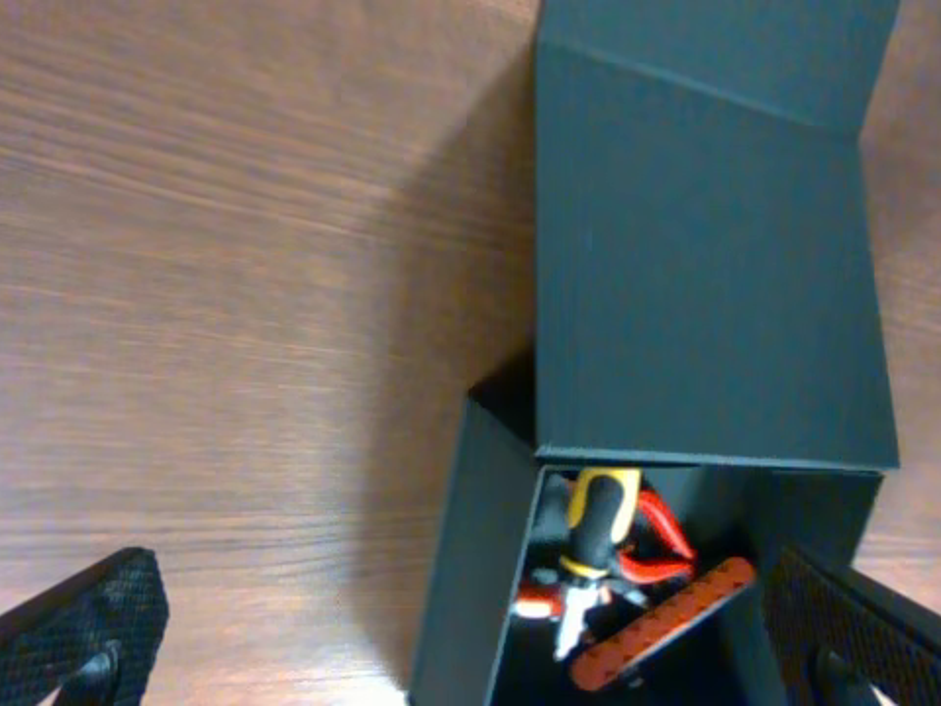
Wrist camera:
**Question:** If the lid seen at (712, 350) were moved to the opposite side of the gripper, would it then be to the right of the gripper from the camera's view?
Options: yes | no
**Answer:** no

**Question:** To push the lid away from the gripper, which side of it should your hand go on, right or left, as seen from the camera?
Options: right | left
**Answer:** left

